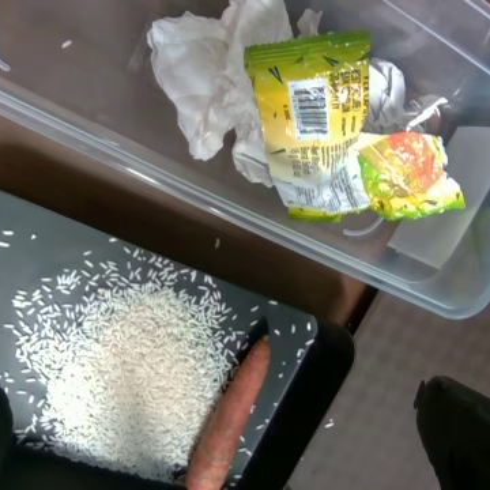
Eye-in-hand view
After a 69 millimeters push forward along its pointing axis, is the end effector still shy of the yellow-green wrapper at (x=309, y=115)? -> yes
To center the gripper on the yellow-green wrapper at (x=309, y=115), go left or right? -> right
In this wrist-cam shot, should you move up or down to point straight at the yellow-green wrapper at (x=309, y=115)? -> up
